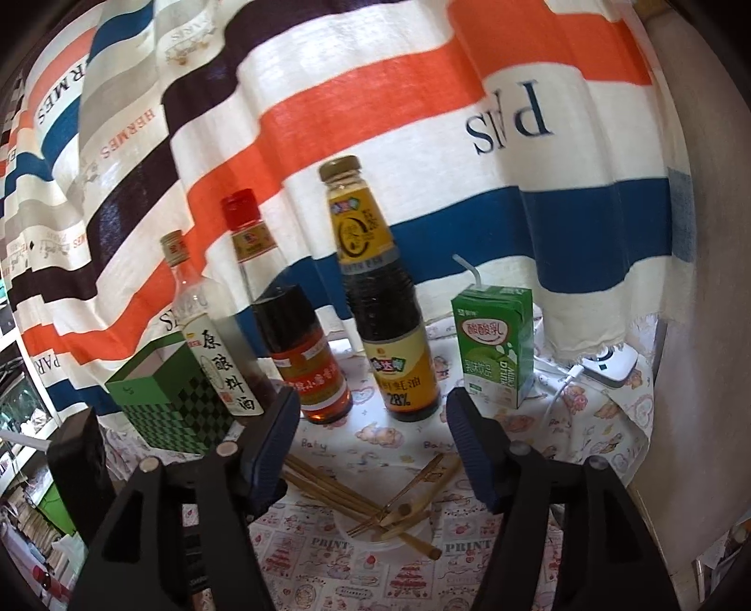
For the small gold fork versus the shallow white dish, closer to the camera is the shallow white dish.
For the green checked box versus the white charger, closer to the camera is the white charger.
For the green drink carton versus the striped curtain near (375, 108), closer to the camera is the striped curtain.
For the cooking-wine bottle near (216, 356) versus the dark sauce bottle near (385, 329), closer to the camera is the dark sauce bottle.
